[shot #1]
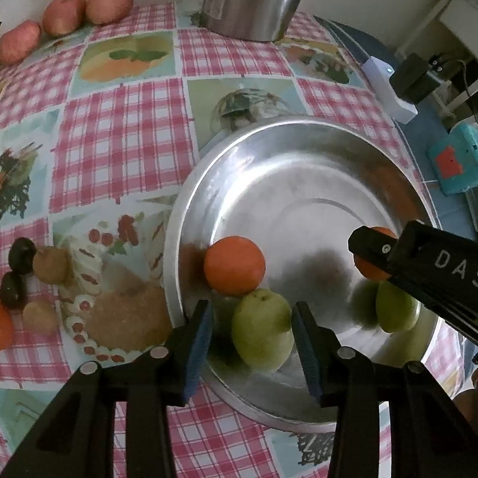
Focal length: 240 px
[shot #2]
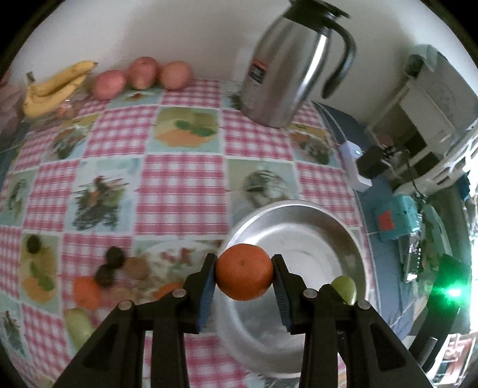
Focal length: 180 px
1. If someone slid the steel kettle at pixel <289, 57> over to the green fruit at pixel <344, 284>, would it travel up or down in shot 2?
Down.
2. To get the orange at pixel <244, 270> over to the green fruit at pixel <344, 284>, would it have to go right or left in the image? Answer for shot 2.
Right.
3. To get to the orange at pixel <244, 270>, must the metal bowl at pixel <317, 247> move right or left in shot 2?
Left.
